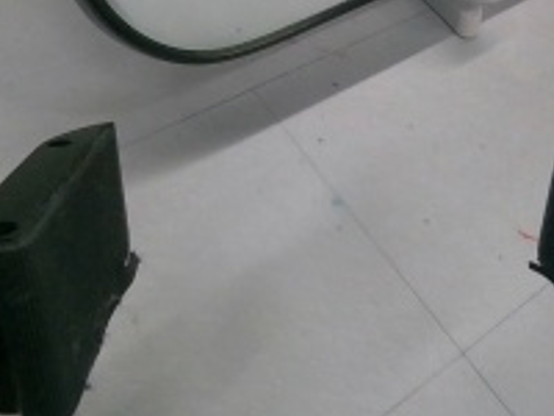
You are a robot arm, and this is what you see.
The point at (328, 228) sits one hundred fifty-seven millimetres from the camera.
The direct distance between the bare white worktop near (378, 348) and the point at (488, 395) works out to twenty-nine millimetres.
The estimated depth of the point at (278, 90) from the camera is one hundred seventy-seven millimetres.
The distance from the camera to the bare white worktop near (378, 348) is one hundred forty-four millimetres.
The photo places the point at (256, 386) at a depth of one hundred thirty-five millimetres.
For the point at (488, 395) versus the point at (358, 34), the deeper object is the point at (358, 34).
